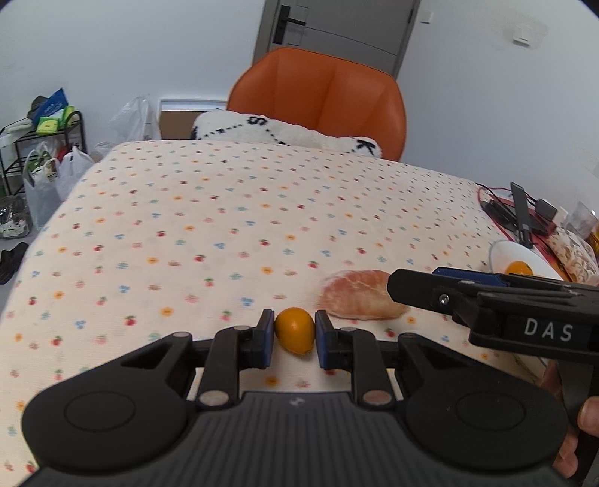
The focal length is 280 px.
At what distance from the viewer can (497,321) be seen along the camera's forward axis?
0.085 meters

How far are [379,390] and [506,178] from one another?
1.166 m

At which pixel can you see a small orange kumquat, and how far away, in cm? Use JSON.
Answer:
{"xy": [295, 330], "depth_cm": 14.4}

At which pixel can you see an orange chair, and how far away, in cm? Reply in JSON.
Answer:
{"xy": [322, 94], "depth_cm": 68.4}

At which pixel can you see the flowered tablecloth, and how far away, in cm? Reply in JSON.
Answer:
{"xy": [187, 225], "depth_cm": 23.0}

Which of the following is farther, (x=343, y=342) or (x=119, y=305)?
(x=119, y=305)

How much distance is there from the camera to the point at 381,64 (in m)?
1.373

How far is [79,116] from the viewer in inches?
43.15

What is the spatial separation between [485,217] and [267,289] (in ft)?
1.353

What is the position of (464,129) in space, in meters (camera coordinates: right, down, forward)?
(0.771, -0.557, 1.025)

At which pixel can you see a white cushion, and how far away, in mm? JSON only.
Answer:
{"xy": [285, 131], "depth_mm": 634}

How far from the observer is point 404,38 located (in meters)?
1.249

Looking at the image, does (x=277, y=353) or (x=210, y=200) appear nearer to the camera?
(x=277, y=353)

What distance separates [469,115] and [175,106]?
149.0cm

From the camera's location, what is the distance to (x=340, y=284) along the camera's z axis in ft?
0.624

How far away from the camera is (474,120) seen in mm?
961

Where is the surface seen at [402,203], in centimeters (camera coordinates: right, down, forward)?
(14.0, -6.2, 34.8)

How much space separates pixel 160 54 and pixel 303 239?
4.961 feet

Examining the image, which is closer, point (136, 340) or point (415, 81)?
point (136, 340)

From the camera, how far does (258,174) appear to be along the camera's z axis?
0.321 m

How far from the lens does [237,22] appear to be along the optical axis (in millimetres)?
1071
